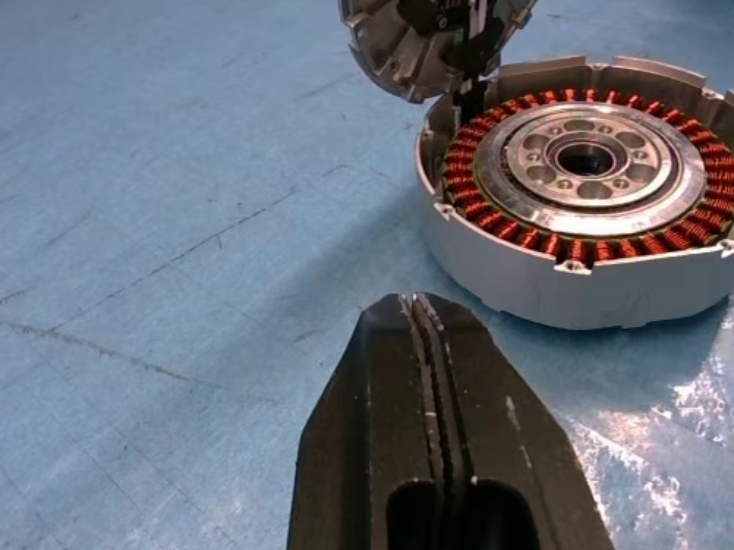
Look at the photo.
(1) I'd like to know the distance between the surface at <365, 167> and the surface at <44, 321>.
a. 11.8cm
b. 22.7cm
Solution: a. 11.8cm
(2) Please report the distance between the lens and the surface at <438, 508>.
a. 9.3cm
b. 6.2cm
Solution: b. 6.2cm
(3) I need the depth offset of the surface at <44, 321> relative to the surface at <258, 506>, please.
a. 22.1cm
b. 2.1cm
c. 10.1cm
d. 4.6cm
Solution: d. 4.6cm
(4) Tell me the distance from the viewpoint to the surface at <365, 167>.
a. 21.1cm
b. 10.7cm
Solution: a. 21.1cm
